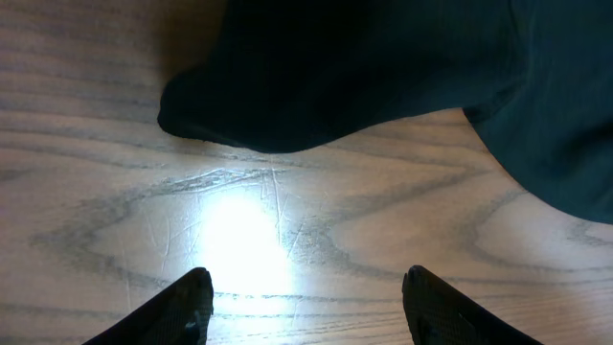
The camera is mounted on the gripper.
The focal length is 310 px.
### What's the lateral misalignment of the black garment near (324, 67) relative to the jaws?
Right by 0.7 centimeters

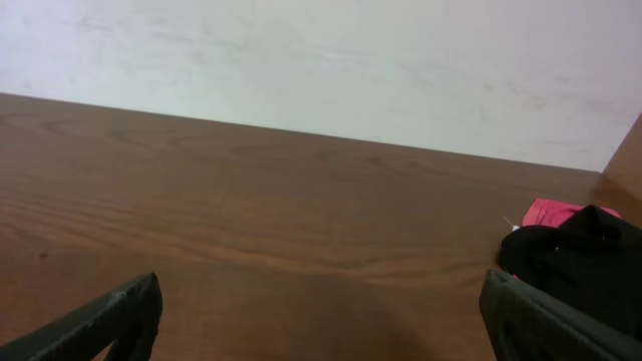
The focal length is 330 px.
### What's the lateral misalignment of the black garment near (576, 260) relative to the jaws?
Right by 25.9 centimeters

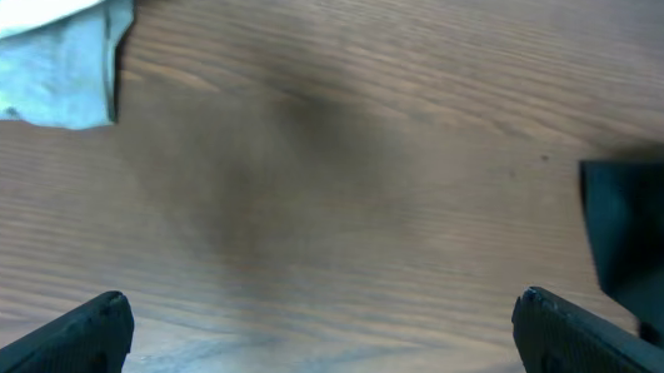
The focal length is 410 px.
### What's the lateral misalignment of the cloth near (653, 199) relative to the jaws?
Right by 28.7 centimeters

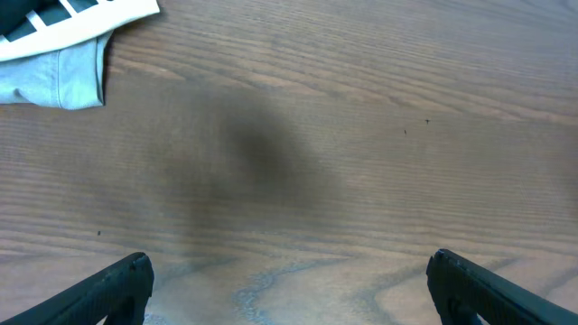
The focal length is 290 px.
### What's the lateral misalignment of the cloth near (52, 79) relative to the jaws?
Left by 21.3 centimeters

